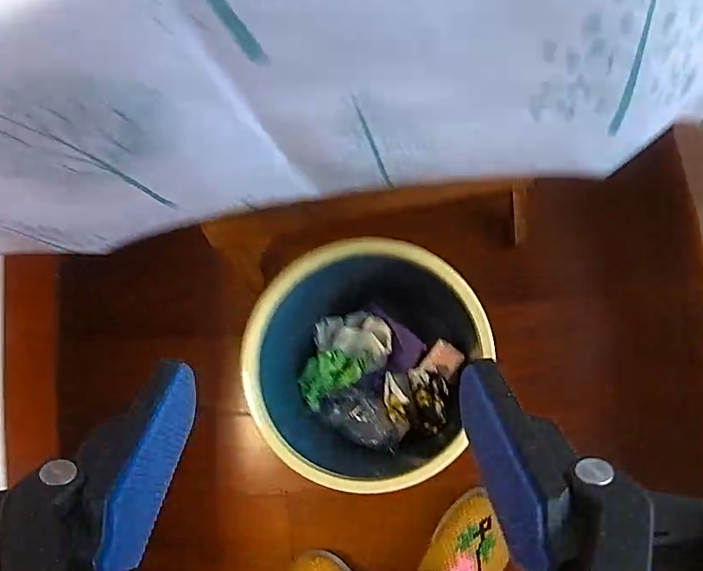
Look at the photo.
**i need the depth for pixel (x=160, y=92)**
Around 7.4 inches.

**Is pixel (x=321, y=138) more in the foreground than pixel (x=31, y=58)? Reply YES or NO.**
NO.

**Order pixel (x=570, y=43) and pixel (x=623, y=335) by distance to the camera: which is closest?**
Pixel (x=570, y=43).

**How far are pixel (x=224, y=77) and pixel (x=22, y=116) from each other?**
Around 3.5 inches.

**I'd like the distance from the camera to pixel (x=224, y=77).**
Around 7.3 inches.

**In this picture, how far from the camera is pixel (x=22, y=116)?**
Around 7.3 inches.

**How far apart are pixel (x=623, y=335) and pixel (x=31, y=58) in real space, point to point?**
Around 30.5 inches.

